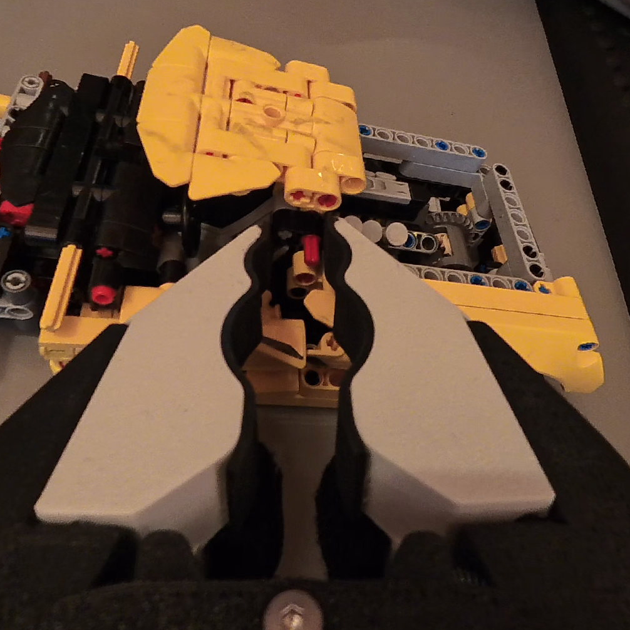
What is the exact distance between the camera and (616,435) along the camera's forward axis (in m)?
0.210

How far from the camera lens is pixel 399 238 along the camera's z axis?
16.9 cm

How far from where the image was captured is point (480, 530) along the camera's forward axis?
0.065 metres

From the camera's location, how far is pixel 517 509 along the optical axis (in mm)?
67

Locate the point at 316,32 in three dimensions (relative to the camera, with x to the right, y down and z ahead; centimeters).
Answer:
(0.1, -16.6, 27.9)

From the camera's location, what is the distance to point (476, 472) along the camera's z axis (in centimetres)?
7.1

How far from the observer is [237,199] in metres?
0.138

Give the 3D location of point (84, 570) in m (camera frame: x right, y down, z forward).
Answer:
(-0.026, 0.029, 0.060)

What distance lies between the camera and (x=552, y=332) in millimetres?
155

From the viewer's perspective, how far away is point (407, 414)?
3.10 inches

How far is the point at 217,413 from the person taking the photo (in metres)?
0.078
